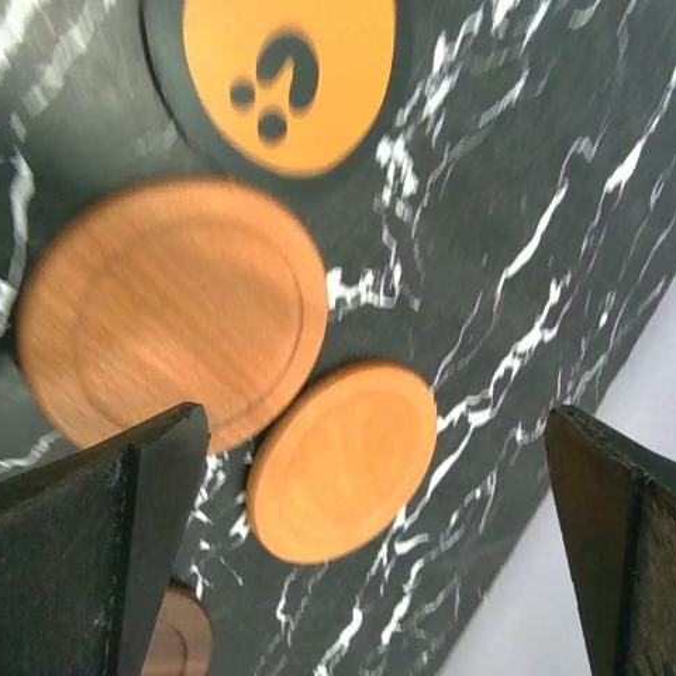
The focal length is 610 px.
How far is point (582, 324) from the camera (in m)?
0.331
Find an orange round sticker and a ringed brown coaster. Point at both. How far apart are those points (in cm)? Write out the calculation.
Orange round sticker: pixel (289, 57), depth ≈ 16.9 cm
Ringed brown coaster: pixel (172, 316), depth ≈ 17.3 cm
Gap across the image ≈ 8.0 cm
Depth gap = 17.3 − 16.9 = 0.4 cm
Total distance = √(gap across the image² + depth gap²) = √(8.0² + 0.4²) = 8.0 cm
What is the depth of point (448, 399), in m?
0.281
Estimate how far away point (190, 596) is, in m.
0.222
